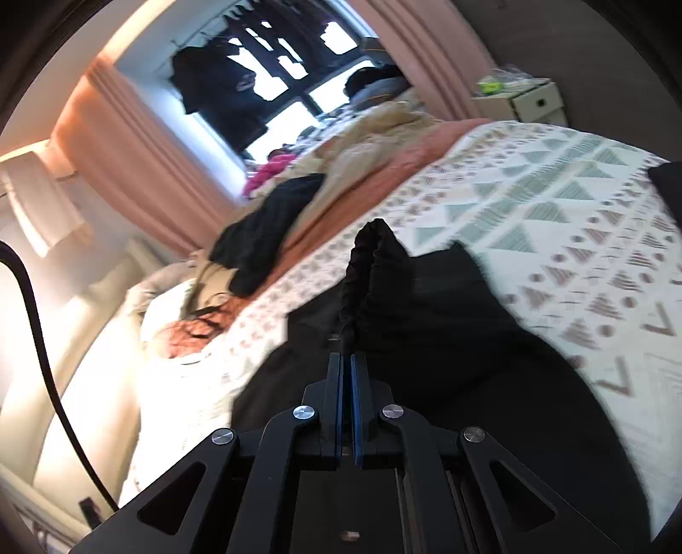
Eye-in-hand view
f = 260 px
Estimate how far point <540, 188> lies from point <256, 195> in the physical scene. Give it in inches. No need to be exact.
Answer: 57 inches
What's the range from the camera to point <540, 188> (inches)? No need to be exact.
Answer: 13 inches
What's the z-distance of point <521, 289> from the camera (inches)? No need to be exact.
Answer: 11 inches
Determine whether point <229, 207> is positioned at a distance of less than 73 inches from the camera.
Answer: yes
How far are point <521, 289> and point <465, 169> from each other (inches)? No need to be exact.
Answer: 15 inches
